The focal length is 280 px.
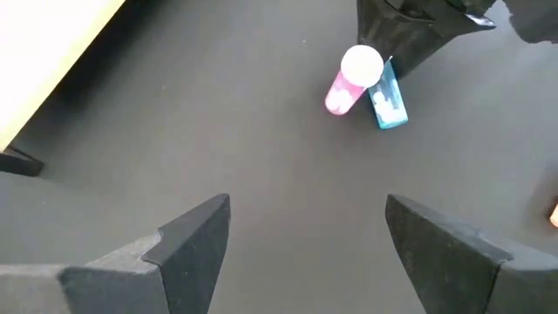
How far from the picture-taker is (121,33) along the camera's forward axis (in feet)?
0.778

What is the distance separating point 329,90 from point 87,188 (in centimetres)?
20.6

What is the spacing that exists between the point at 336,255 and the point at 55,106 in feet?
0.807

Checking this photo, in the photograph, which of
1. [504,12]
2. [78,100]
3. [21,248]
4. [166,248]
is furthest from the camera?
[504,12]

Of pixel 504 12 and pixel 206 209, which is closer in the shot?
pixel 206 209

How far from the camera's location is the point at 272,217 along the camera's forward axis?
0.216 meters

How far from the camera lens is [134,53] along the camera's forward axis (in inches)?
9.23

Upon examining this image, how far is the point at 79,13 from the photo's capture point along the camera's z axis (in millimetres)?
191

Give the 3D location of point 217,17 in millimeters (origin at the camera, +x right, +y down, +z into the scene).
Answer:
(-57, -127, 251)

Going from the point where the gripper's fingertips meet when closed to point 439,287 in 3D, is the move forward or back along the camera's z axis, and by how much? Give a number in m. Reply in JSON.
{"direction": "back", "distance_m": 0.035}

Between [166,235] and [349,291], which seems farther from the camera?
[349,291]

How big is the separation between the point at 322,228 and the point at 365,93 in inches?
4.88

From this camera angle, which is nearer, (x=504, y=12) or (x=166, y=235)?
(x=166, y=235)

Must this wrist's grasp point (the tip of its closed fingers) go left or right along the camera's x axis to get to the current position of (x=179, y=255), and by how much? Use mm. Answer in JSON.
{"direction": "left", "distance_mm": 34}

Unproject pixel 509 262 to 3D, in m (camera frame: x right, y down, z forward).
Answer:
(0.047, 0.021, 0.057)

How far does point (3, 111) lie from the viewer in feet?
0.555

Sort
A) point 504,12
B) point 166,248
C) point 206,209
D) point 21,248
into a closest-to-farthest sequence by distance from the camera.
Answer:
point 166,248 < point 206,209 < point 21,248 < point 504,12

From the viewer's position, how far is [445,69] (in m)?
0.266

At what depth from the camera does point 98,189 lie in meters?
0.207

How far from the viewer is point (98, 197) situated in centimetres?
20.5

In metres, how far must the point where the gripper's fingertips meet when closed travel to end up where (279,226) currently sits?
0.111

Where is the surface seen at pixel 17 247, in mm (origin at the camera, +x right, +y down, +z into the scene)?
(-181, 60, 192)

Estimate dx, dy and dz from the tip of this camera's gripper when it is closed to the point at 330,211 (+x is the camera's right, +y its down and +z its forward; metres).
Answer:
(0.029, 0.021, 0.113)

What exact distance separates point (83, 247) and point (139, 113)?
0.345 ft

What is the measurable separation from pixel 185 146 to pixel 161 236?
161 mm

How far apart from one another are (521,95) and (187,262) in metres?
0.334

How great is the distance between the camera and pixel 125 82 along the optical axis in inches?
8.97
